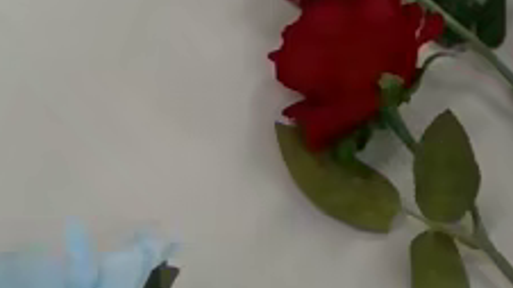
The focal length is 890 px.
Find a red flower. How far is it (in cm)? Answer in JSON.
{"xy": [341, 51], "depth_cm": 42.9}
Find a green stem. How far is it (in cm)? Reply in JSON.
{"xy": [482, 239], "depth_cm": 44.7}
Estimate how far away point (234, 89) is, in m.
0.48
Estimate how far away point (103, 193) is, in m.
0.43
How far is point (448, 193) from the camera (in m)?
0.43
